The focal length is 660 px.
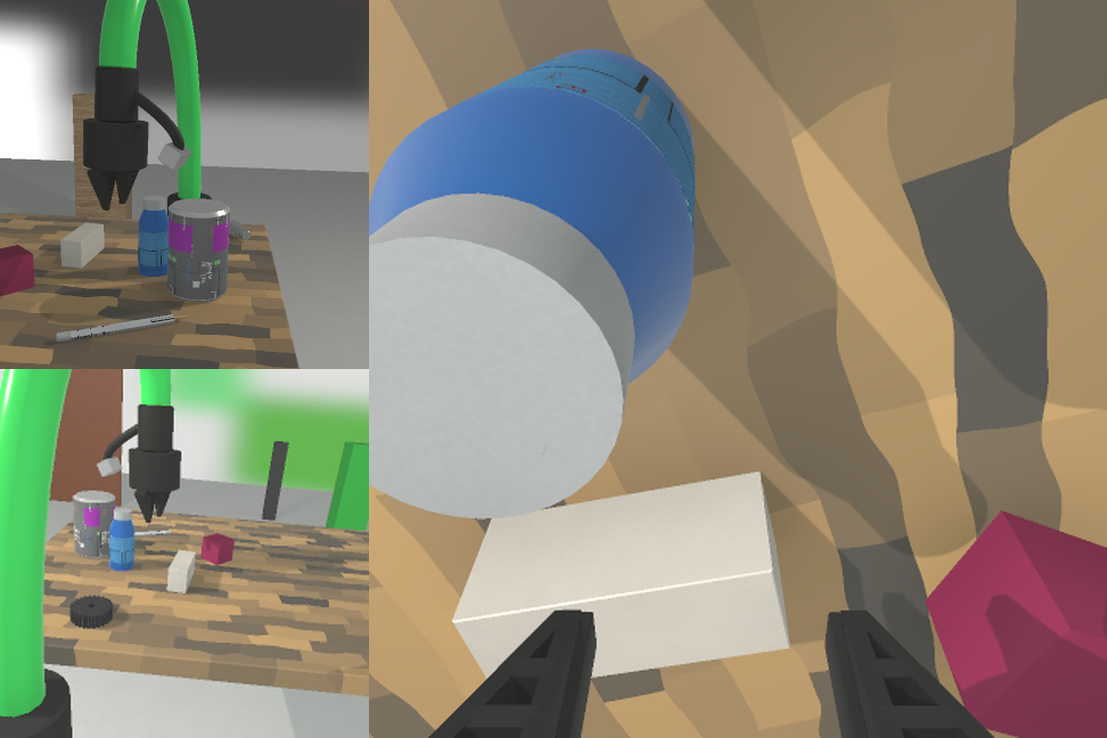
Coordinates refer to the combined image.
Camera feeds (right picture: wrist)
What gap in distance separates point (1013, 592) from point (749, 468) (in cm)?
8.2

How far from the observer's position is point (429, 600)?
21.6 centimetres

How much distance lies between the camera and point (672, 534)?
0.179 metres

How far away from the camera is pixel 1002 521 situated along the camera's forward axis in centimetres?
20.6

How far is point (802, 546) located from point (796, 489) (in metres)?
0.023

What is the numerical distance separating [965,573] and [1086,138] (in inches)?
5.15

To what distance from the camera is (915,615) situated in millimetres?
230

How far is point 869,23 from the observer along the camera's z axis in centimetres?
13.8

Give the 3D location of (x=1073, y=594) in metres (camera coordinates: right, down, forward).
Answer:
(0.091, 0.061, 0.185)

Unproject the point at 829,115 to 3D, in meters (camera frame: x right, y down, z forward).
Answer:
(0.020, -0.056, 0.147)

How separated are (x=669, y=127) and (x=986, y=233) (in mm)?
90

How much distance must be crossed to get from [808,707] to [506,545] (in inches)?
5.47

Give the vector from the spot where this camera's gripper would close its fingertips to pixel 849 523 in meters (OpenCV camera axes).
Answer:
(0.038, 0.011, 0.113)

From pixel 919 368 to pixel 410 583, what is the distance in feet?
0.570

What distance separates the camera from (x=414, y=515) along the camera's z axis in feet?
0.648

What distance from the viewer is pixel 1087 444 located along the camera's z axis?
0.197 m

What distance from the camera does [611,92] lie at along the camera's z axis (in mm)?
95

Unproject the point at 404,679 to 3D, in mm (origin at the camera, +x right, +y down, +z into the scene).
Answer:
(-121, 113, 235)

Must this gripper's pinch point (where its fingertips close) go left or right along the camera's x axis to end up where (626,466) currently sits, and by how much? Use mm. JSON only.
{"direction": "left", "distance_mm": 29}

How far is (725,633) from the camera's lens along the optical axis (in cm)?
17.2
